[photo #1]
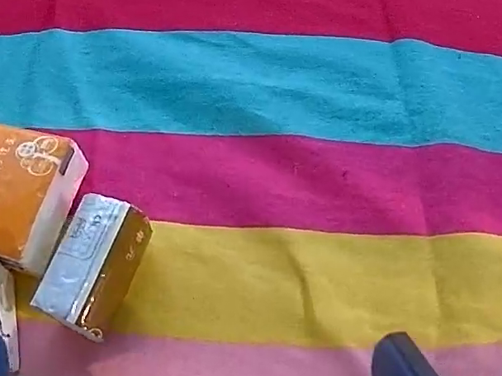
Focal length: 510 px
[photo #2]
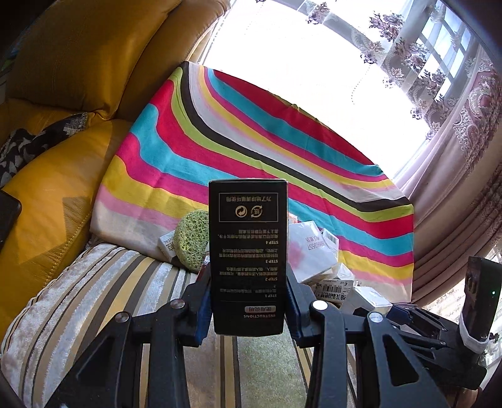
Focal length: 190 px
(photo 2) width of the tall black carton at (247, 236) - 3.7cm
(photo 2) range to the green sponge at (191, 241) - 20.8cm
